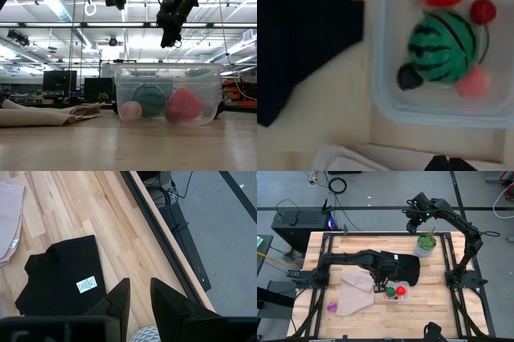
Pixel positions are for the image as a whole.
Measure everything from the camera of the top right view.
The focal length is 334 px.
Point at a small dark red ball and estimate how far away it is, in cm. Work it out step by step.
Location: (483, 10)
Opposite edges: (470, 11), (495, 11)
Apparent size = 495 - 470 = 25 px
Real size ≈ 2.3 cm
Distance from the camera = focal length × real size / apparent size = 334 × 2.3 / 25 = 30.7 cm
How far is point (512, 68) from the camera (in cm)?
33.2
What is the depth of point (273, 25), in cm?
28.6
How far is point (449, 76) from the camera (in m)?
0.278
